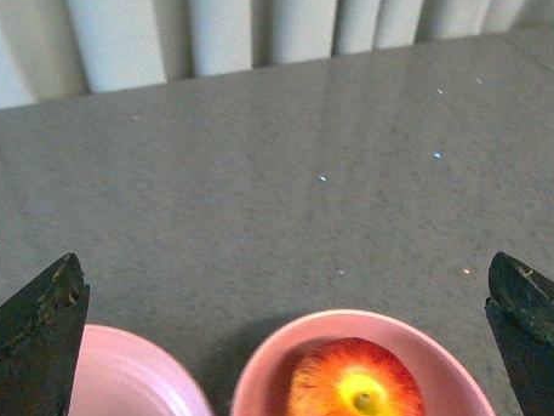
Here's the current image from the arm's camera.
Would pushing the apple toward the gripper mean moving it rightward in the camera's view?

no

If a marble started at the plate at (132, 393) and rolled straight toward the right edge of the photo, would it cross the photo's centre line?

yes

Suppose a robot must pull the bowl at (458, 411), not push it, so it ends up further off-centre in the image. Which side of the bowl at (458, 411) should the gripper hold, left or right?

right

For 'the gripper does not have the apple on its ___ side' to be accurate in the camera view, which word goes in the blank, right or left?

left

